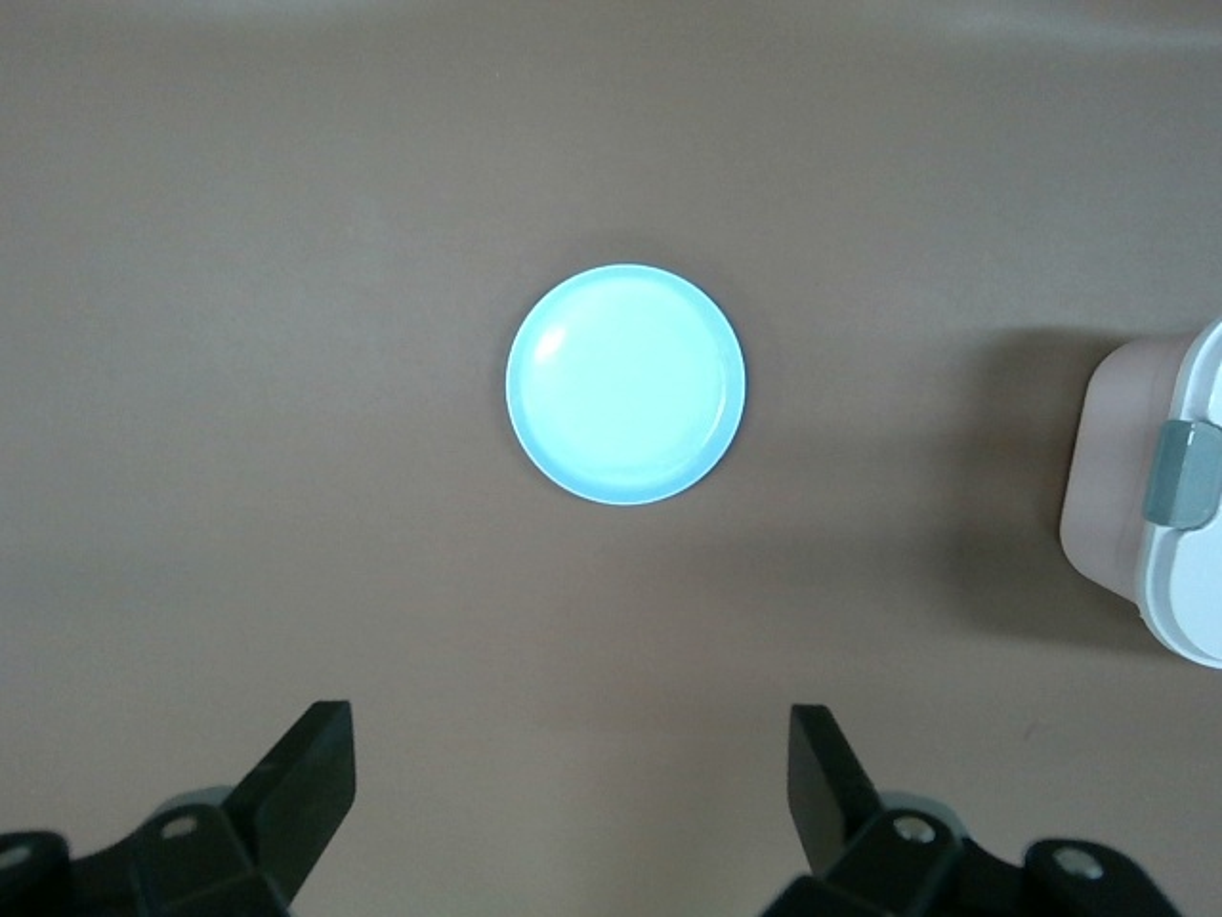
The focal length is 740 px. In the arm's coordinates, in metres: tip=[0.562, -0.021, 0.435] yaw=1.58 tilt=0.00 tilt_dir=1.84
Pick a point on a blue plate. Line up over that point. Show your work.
Blue plate: at (625, 377)
Going straight down, the gripper lands at: (603, 498)
Gap right in the image ≈ 0.019 m
Gap up in the image ≈ 0.095 m
Image right, in the arm's axes = (cos(yaw), sin(yaw)) = (cos(1.58), sin(1.58)) = (-0.009, 1.000)
Image up, in the arm's axes = (-sin(yaw), cos(yaw)) = (-1.000, -0.009)
Move = gap right * image right + gap up * image up = 0.019 * (-0.009, 1.000) + 0.095 * (-1.000, -0.009) = (-0.095, 0.018) m
Target = tip + move = (0.562, -0.021) + (-0.095, 0.018) = (0.467, -0.003) m
Length of the move = sqrt((-0.095)^2 + 0.018^2) = 0.097 m
Lined up before the move (within 0.02 m)? 0.097 >= 0.02, so no
